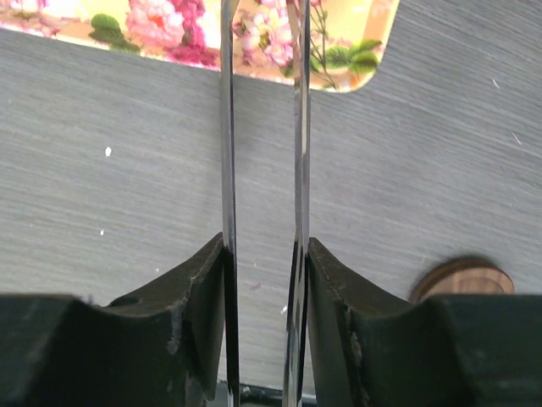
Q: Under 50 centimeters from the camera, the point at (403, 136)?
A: Yes.
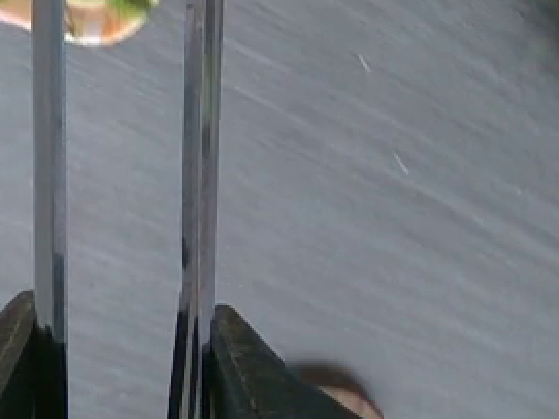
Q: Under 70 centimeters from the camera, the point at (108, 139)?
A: Yes.
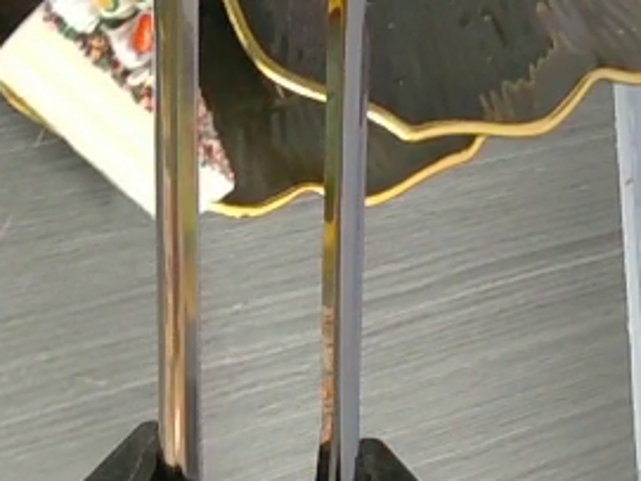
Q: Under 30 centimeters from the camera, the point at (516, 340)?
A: No.
